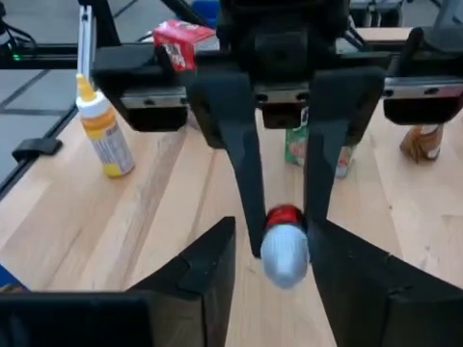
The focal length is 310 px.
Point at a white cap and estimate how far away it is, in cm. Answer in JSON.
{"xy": [285, 255], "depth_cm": 11.2}
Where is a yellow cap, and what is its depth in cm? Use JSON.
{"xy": [83, 86], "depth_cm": 30.0}
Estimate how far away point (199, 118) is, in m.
0.152
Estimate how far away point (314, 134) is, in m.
0.135
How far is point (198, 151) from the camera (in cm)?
39.2
